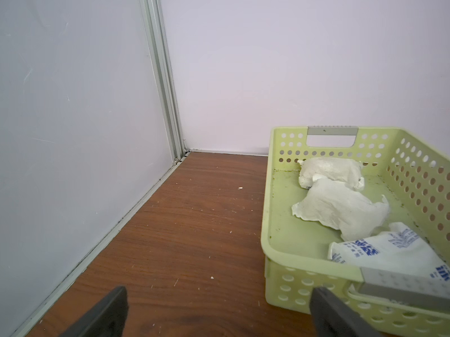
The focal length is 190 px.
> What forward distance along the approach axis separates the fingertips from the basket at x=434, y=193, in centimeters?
The basket at x=434, y=193: 14.6 cm.
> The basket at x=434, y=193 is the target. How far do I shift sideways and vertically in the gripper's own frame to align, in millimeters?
You'd move 278 mm to the right and 33 mm down.
